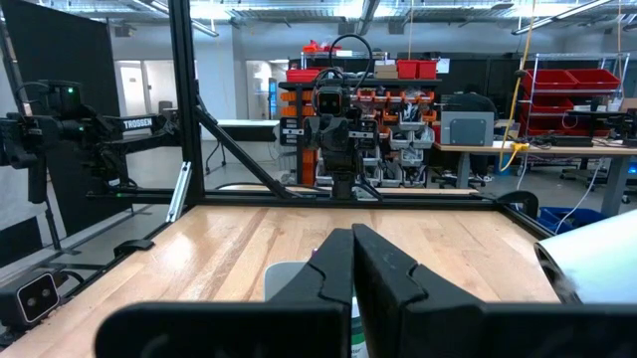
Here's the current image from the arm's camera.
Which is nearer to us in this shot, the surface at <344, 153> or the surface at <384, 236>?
surface at <384, 236>
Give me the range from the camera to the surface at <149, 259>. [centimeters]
53.1
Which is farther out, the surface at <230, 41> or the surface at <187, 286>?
surface at <230, 41>
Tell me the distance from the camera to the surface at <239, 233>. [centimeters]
62.9
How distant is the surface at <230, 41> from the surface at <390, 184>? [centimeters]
373.3
